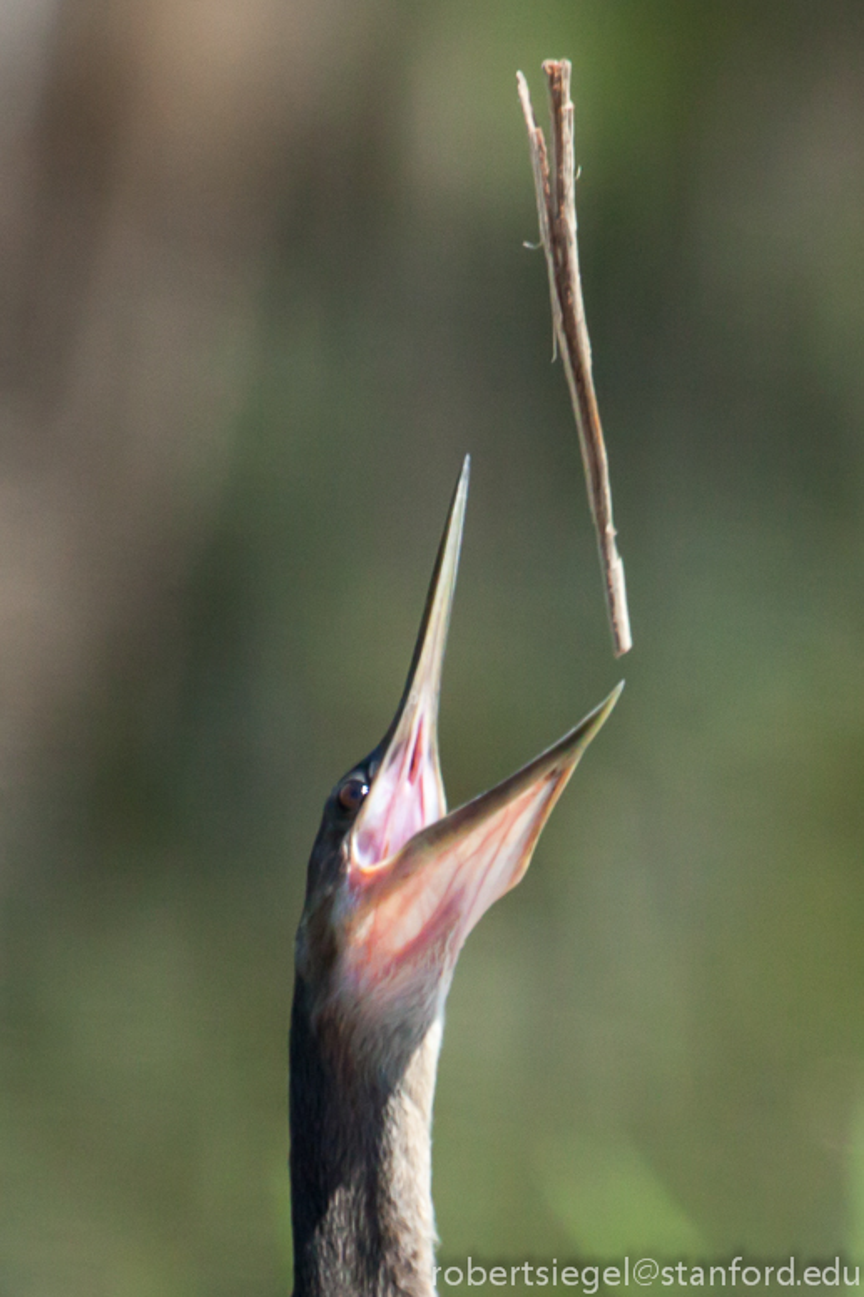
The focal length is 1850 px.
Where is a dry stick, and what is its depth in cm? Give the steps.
Pixel: (572, 320)
Edges: (547, 64), (617, 656)
Size in the image = √((617 - 547)² + (656 - 64)²) = 596 px
True size ≈ 16.0 cm
Depth = focal length · true size / size in the image = 1850 · 16.0 / 596 = 49.7 cm
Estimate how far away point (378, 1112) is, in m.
0.58
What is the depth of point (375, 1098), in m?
0.58
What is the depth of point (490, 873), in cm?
55.3
